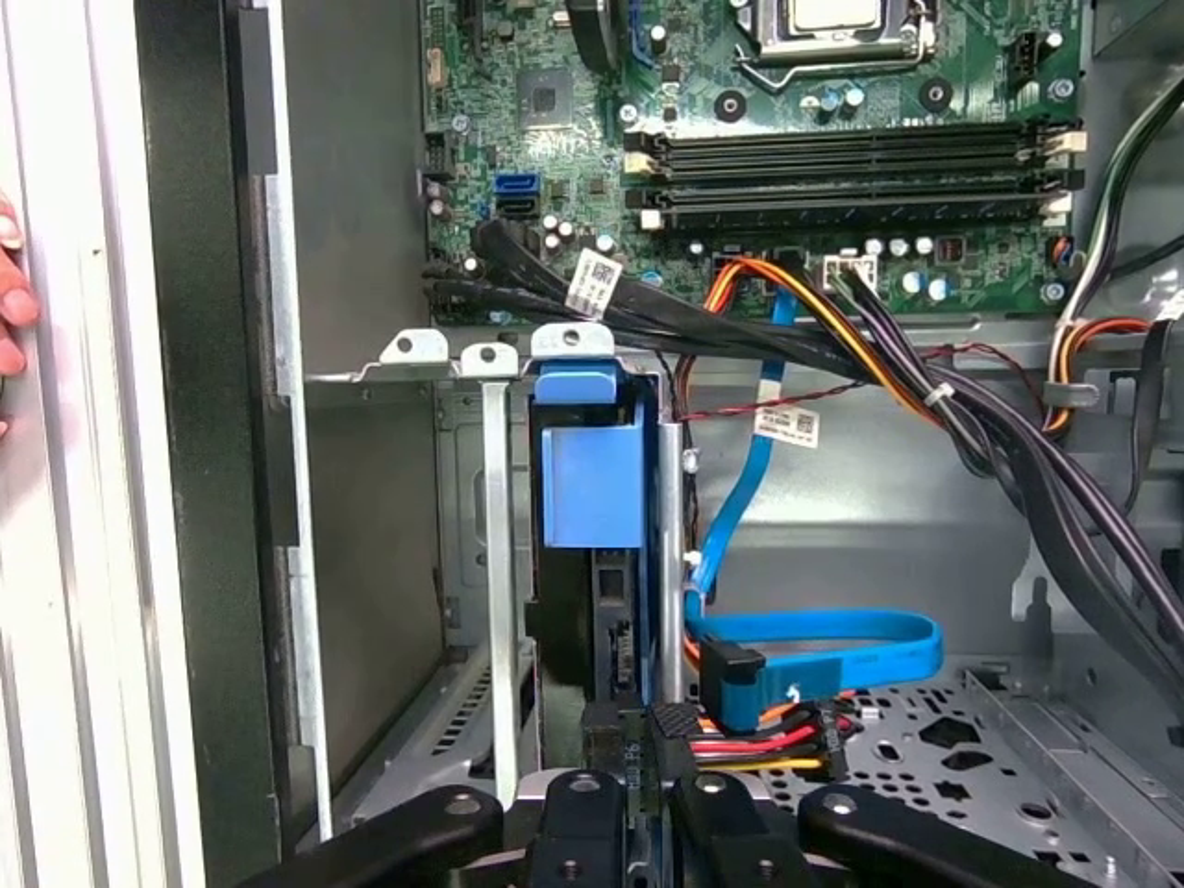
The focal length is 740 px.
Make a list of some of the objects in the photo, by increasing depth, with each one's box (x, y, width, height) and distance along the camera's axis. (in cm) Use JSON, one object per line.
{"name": "black cable bundle", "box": [431, 220, 753, 498], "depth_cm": 18.8}
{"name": "green motherboard", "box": [420, 0, 662, 314], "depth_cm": 28.9}

